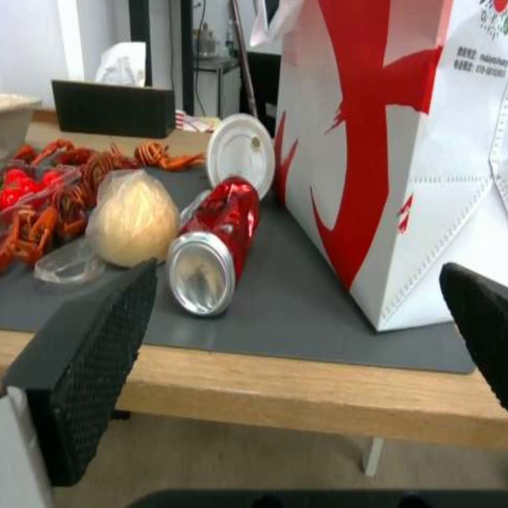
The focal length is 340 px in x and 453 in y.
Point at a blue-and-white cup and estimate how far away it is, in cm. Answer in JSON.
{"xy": [240, 153], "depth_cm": 44.4}
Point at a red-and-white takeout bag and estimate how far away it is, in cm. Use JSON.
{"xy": [437, 142], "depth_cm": 23.5}
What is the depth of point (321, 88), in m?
0.33
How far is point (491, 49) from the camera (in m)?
0.23
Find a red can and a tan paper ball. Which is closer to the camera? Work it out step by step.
Red can: at (216, 243), depth ≈ 26.2 cm
Tan paper ball: at (132, 219), depth ≈ 31.8 cm
Compare the depths: 26.2 < 31.8
Closer: red can
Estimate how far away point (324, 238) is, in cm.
35.0
